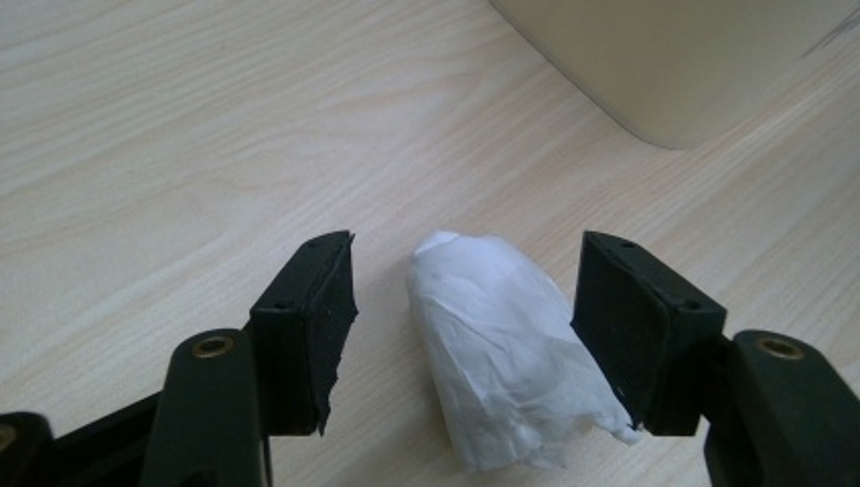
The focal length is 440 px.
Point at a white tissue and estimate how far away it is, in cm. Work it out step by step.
Position in the image: (524, 390)
Edges: (432, 372), (568, 325)
Size in pixels = sqrt((568 - 432)**2 + (372 - 325)**2) = 144 px
True size ~ 3.8 cm
Distance from the camera = focal length * true size / size in pixels = 440 * 3.8 / 144 = 11.6 cm
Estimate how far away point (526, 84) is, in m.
0.199
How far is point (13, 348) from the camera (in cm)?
14.0
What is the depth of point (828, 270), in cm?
16.6
